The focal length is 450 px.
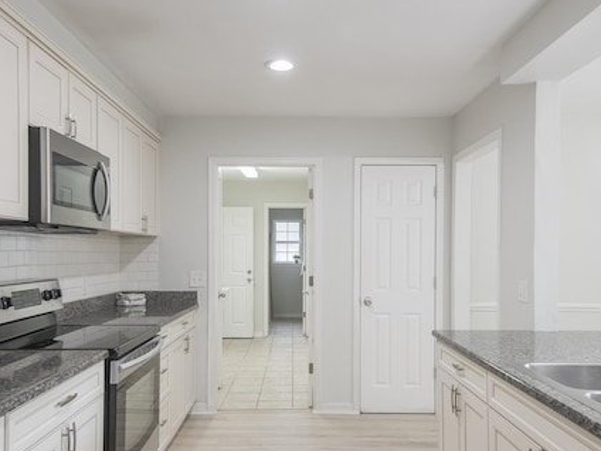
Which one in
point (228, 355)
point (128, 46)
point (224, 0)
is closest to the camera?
point (224, 0)

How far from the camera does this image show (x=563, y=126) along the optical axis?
12.6 ft

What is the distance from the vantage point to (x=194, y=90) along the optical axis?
321 centimetres

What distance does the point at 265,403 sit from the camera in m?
3.89

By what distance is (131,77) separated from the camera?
119 inches

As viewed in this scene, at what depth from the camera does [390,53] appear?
261cm

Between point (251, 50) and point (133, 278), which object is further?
point (133, 278)

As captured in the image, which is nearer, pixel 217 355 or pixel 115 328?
pixel 115 328

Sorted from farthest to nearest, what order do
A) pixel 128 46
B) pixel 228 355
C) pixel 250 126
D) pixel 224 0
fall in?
1. pixel 228 355
2. pixel 250 126
3. pixel 128 46
4. pixel 224 0

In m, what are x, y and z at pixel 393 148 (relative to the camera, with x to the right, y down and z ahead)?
(0.79, -0.65, 3.80)

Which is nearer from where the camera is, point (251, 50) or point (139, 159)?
point (251, 50)

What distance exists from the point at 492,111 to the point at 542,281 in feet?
4.02

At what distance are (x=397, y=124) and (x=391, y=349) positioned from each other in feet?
6.27

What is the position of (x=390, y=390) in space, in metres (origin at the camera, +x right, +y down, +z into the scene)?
(0.76, 1.40, 3.69)

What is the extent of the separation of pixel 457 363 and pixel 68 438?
163cm

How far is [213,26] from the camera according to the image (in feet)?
7.64

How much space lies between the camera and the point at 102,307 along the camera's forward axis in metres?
3.14

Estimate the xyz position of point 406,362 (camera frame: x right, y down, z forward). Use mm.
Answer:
(898, 1163, 3706)

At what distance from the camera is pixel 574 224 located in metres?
3.76

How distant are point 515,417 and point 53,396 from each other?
1553mm

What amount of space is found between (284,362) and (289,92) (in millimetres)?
3366

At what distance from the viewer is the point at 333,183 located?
12.4 ft

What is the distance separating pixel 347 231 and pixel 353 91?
3.74ft
